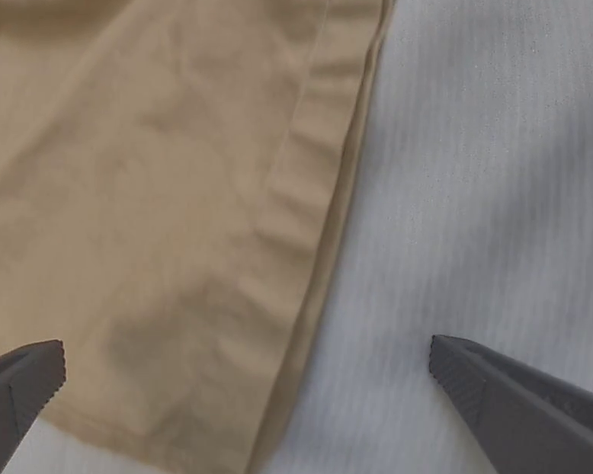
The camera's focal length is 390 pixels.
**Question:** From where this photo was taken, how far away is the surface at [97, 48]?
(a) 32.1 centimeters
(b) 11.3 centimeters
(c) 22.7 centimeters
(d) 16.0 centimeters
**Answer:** (d) 16.0 centimeters

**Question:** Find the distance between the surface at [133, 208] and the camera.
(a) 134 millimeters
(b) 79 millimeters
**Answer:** (a) 134 millimeters

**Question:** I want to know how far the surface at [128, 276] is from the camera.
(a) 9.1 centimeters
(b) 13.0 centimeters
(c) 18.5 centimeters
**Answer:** (b) 13.0 centimeters

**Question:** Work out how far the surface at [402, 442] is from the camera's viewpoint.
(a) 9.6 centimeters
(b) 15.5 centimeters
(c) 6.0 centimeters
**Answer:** (a) 9.6 centimeters

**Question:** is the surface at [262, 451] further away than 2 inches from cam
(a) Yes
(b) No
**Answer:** (a) Yes

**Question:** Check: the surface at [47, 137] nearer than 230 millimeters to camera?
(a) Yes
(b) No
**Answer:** (a) Yes

